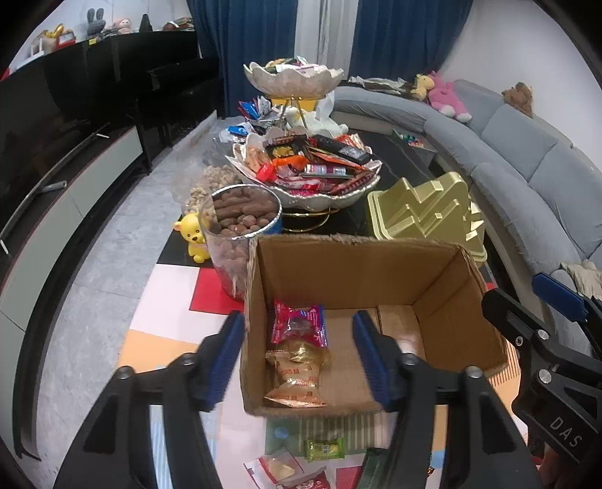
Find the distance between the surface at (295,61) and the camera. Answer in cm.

The depth is 34.4 cm.

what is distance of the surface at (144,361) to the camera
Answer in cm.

I'd say 25.4 cm.

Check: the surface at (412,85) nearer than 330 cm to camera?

yes

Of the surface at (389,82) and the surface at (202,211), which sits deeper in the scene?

The farther one is the surface at (389,82).

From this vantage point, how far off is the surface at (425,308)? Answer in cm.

About 29.2 cm from the camera.

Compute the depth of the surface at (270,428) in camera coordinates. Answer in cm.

Around 22.1 cm.

